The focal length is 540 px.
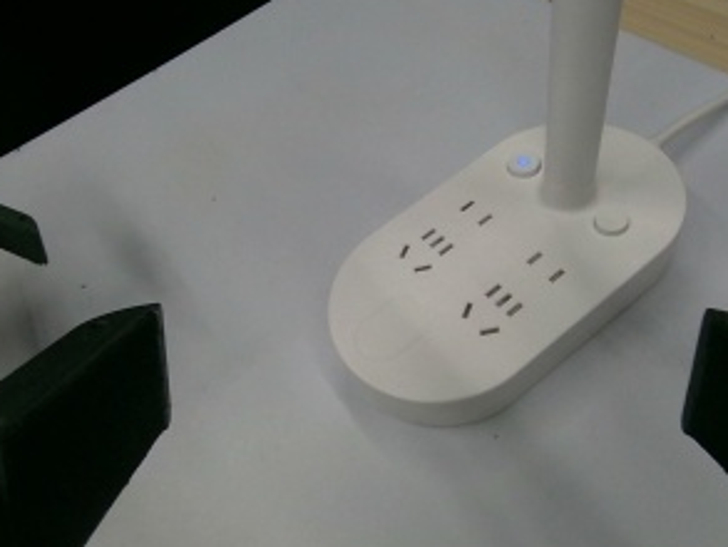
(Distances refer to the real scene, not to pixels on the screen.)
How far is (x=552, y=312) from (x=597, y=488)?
0.230 feet

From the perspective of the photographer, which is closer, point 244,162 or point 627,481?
point 627,481

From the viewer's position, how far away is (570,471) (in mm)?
212

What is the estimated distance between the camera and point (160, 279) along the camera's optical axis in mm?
325

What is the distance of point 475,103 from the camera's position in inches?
13.60

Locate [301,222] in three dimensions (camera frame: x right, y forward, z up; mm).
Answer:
(-37, 323, 30)

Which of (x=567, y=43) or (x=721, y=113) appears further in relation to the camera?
(x=721, y=113)

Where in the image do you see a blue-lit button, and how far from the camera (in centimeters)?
[523,165], 26.4 centimeters

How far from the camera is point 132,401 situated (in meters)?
0.080

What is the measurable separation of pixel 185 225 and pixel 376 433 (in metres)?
0.190

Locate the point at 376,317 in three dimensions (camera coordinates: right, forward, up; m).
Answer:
(0.005, 0.238, -0.019)

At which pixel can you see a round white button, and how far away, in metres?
(609, 220), 0.236 metres

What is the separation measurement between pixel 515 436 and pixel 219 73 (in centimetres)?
36.0

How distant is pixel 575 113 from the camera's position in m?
0.204

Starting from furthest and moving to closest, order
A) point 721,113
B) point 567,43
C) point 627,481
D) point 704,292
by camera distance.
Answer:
point 721,113 > point 704,292 > point 627,481 > point 567,43

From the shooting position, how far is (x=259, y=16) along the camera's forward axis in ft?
1.553

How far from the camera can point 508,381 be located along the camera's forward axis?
0.211m

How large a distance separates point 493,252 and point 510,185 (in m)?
0.041

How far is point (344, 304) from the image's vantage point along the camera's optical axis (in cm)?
24.6
